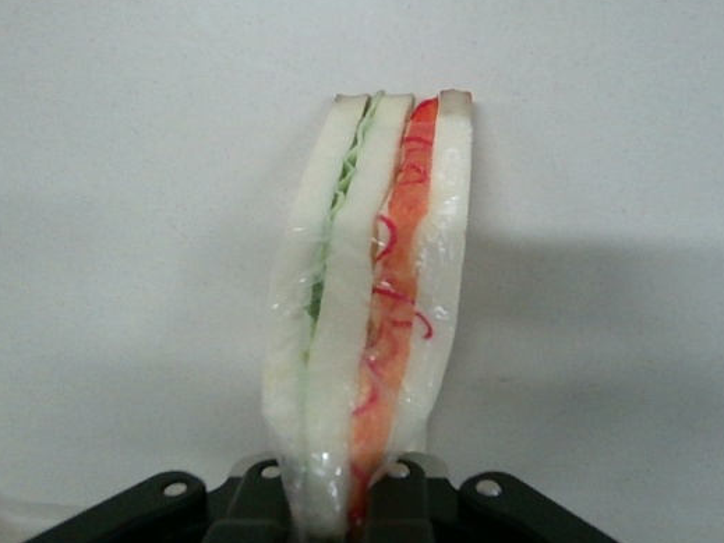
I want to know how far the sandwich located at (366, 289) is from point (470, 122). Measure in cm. 7.1 cm.
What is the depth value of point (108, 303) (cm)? 22.0 cm.
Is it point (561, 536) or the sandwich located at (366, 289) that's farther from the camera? The sandwich located at (366, 289).
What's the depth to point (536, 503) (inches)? 4.1 in.
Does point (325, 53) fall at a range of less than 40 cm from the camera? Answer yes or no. Yes.
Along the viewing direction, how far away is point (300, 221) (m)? 0.152 m.
